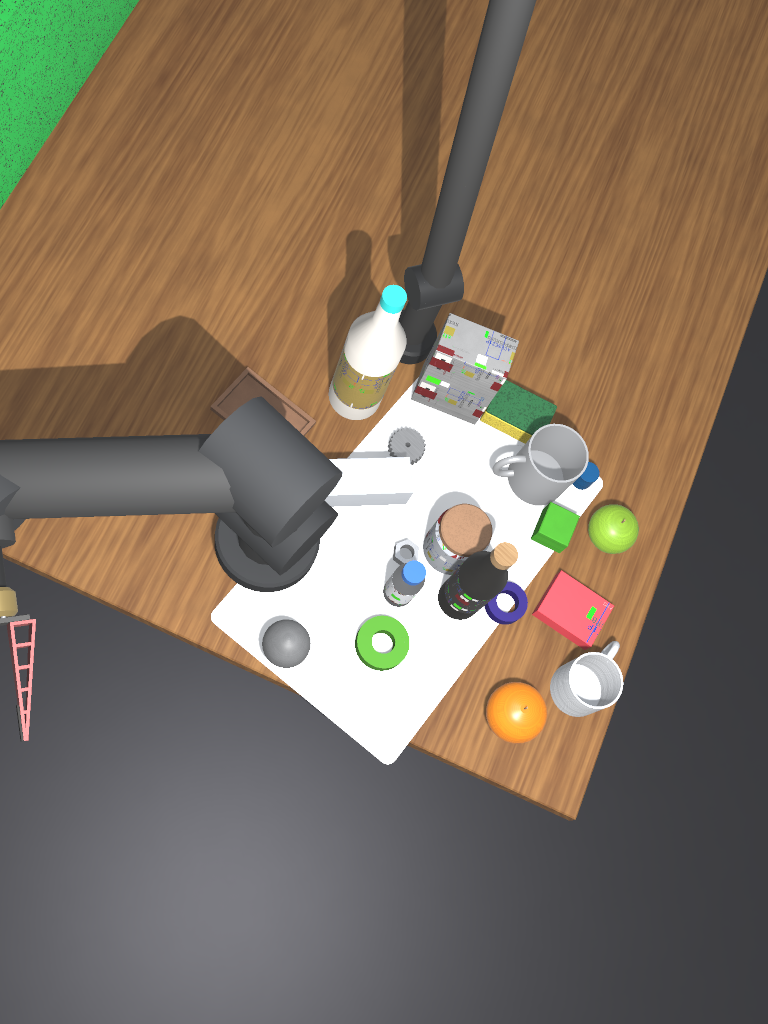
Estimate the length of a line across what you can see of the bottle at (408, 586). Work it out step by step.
Actual span ≈ 4.2 cm
Edges: (394, 572), (416, 594)
Span in the image = √((416 − 394)² + (594 − 572)²) = 31 px
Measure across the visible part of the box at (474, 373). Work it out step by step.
Actual span ≈ 10.6 cm
Edges: (428, 355), (501, 384)
Span in the image = √((501 − 428)² + (384 − 355)²) = 79 px
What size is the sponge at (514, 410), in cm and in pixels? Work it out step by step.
Actual span ≈ 8.2 cm
Edges: (492, 399), (542, 425)
Span in the image = √((542 − 492)² + (425 − 399)²) = 56 px
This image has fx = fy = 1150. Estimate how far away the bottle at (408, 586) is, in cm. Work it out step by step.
Depth = focal length × actual span / span in the image = 1150 × 4.2 / 31 = 155.8 cm
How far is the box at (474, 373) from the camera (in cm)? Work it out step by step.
Depth = focal length × actual span / span in the image = 1150 × 10.6 / 79 = 154.3 cm
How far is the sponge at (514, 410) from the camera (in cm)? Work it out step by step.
Depth = focal length × actual span / span in the image = 1150 × 8.2 / 56 = 168.4 cm
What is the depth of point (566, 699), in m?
1.525
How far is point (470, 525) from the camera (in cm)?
151.3
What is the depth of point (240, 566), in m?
1.509
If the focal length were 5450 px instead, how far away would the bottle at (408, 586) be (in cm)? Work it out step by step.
Depth = focal length × actual span / span in the image = 5450 × 4.2 / 31 = 738.4 cm
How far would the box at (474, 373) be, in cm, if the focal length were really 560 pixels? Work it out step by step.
Depth = focal length × actual span / span in the image = 560 × 10.6 / 79 = 75.1 cm
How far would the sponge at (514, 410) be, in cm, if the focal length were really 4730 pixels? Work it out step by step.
Depth = focal length × actual span / span in the image = 4730 × 8.2 / 56 = 692.6 cm
